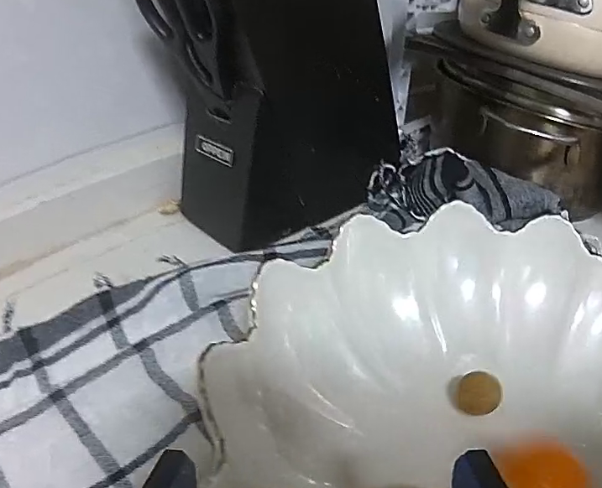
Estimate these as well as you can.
1. At what distance from the camera does the spot at x=206, y=60 appear, in metres?
0.301
2. Need the closer of the spot at x=22, y=400 and the spot at x=56, y=53 to the camera.
spot at x=22, y=400
3. The spot at x=236, y=231 — depth, in metres?
0.350
4. How far does the spot at x=206, y=60 sit from the spot at x=46, y=401, in metres?
0.218
5. Camera-to-spot at x=252, y=7 range, in metres?
0.264
